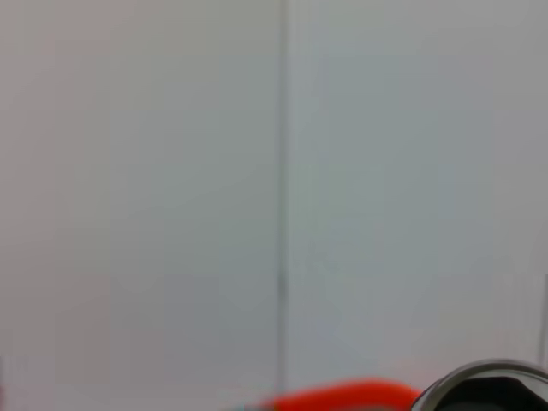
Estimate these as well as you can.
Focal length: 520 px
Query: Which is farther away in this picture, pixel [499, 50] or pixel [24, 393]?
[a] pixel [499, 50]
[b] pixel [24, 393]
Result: b
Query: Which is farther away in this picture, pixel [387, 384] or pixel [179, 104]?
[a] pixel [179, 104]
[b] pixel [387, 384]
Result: a
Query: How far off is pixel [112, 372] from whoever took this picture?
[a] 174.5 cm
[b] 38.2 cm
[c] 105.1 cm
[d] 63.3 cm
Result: d
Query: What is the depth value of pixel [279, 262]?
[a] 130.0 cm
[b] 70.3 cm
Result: b
